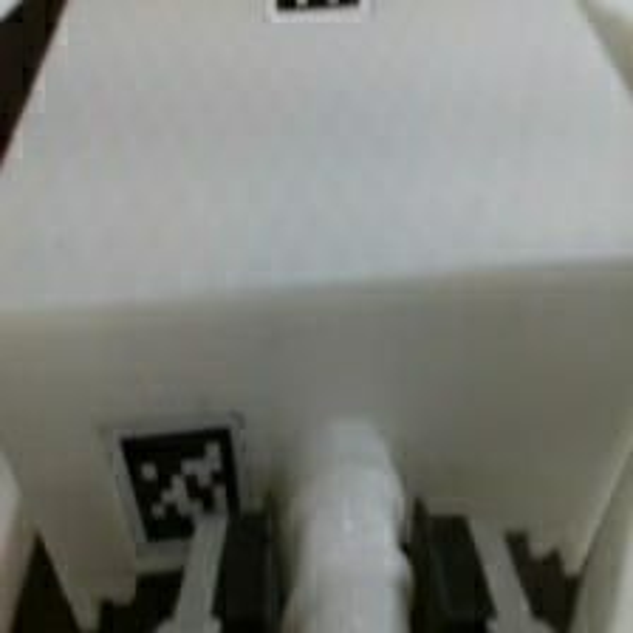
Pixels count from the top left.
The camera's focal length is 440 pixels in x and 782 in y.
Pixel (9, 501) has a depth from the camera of 13.3 centimetres.
